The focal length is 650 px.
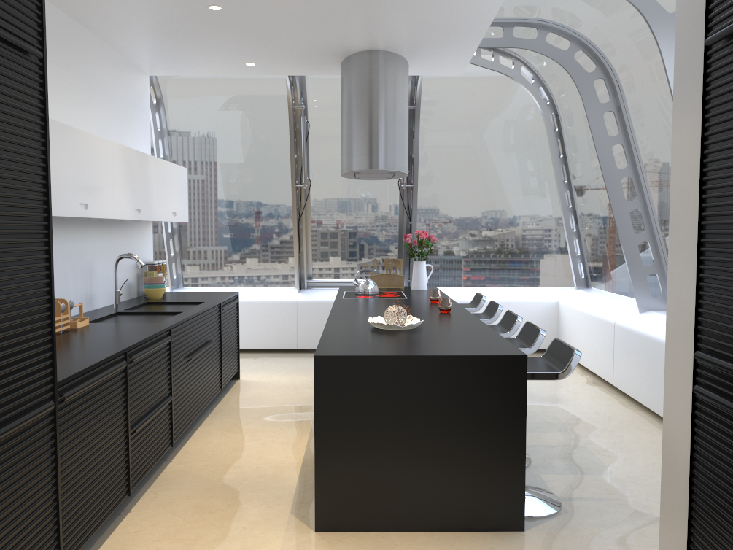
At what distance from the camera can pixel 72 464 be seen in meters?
2.65

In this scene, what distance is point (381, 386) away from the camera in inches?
120

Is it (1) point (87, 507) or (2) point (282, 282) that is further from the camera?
(2) point (282, 282)

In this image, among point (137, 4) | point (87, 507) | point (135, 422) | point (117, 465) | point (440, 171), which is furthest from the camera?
point (440, 171)

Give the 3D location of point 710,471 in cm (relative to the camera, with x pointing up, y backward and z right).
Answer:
(-68, -224, 118)

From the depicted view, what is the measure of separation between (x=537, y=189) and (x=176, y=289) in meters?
4.50

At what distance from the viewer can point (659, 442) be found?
174 inches

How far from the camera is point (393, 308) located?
3903mm

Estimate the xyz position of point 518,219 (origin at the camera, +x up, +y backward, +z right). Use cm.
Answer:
(67, -778, 182)

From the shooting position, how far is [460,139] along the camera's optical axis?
24.4 feet

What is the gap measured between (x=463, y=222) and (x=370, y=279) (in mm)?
2160

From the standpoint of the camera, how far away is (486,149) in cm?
748

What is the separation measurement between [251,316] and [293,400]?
2.27 meters

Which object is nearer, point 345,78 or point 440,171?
point 345,78

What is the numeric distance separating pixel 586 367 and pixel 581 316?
0.52 metres

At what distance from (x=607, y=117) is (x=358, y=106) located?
241 cm

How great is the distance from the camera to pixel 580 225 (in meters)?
7.71

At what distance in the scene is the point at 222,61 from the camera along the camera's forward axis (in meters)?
5.59

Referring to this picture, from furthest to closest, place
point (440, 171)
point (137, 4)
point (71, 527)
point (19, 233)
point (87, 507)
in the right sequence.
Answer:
point (440, 171) > point (137, 4) > point (87, 507) > point (71, 527) > point (19, 233)

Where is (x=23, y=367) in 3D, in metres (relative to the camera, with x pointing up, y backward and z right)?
(-0.32, -2.27, -1.21)

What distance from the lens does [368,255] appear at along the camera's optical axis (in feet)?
26.0

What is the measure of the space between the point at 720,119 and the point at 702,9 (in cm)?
45

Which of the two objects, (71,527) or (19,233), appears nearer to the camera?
(19,233)
